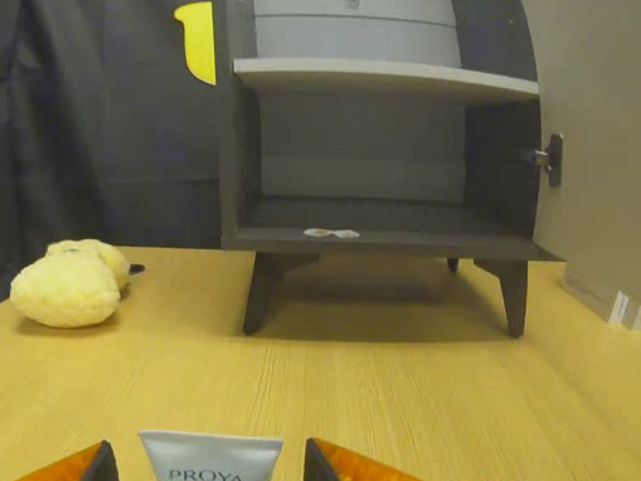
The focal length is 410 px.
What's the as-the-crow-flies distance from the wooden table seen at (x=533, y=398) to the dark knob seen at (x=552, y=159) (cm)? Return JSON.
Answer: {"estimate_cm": 28.9}
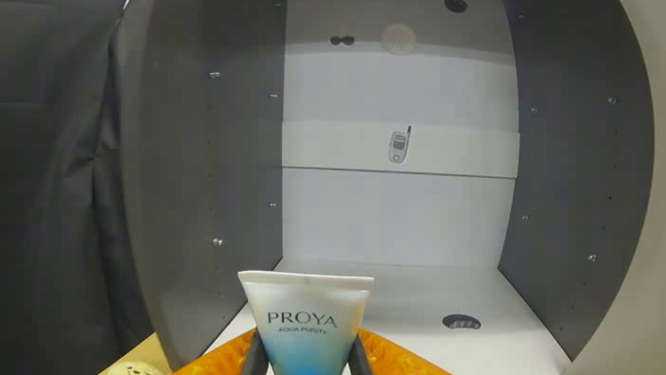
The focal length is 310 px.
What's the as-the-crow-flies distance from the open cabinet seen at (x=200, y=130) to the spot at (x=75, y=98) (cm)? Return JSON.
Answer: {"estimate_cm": 71.6}
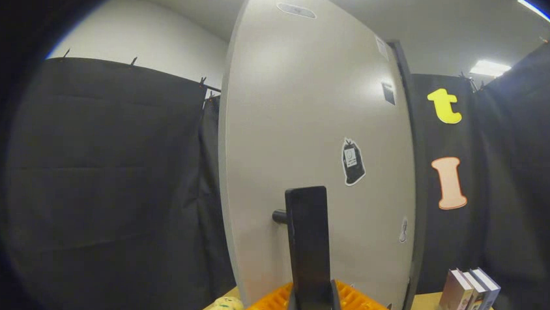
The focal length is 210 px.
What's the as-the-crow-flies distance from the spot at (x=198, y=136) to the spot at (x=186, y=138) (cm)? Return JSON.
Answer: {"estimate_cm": 8.7}
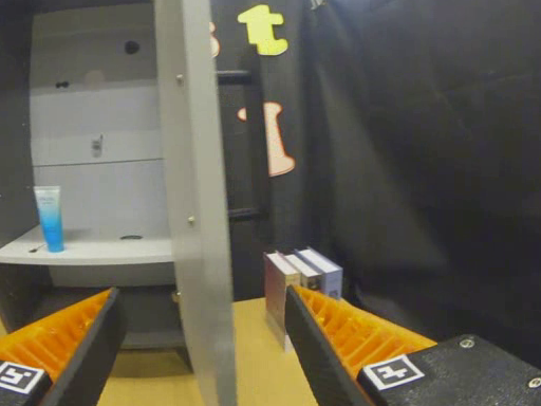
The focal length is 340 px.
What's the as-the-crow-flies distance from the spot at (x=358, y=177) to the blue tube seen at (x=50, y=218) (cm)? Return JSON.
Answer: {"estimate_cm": 101.9}
